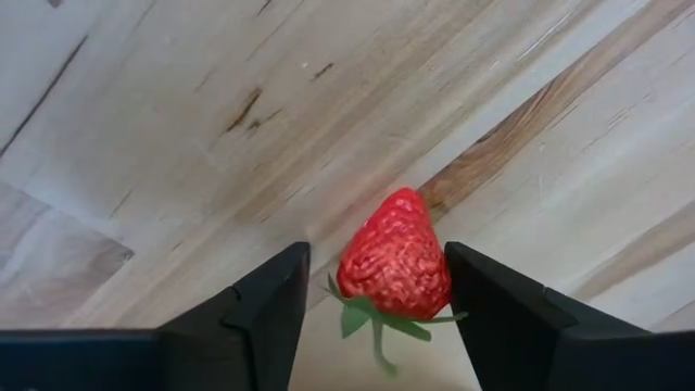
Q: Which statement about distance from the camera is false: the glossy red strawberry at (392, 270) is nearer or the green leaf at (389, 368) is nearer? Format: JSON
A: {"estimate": "the green leaf is nearer"}
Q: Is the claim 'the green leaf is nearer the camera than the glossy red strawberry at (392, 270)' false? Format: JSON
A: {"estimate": "yes"}
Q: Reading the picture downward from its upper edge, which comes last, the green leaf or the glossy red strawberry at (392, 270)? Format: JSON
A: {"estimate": "the green leaf"}
